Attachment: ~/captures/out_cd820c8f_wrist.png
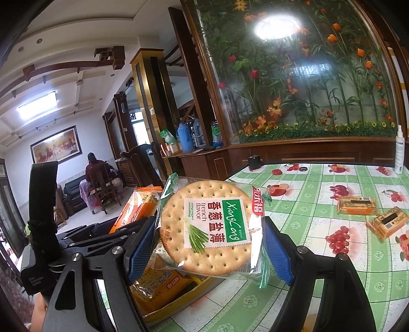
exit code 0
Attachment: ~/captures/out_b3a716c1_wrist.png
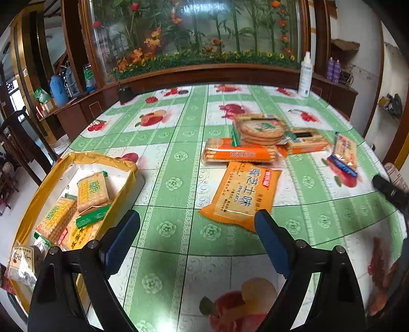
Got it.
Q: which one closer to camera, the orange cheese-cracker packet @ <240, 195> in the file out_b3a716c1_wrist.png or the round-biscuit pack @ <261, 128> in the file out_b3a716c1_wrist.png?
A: The orange cheese-cracker packet.
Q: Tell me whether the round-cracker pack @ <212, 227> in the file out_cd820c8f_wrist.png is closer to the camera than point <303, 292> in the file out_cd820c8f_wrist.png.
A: No.
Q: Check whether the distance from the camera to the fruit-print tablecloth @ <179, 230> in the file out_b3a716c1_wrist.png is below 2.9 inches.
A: No.
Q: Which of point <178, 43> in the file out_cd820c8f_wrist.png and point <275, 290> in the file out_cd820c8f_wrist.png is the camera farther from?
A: Point <178, 43> in the file out_cd820c8f_wrist.png.
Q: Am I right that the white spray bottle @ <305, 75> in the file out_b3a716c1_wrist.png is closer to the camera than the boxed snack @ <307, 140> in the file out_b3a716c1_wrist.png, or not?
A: No.
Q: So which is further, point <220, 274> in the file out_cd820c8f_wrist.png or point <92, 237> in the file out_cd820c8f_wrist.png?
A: Point <92, 237> in the file out_cd820c8f_wrist.png.
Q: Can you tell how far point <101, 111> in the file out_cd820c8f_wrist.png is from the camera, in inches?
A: 151.2 inches.
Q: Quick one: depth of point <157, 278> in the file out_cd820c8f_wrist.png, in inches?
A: 7.9 inches.
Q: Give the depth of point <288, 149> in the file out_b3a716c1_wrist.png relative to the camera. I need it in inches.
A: 8.9 inches.
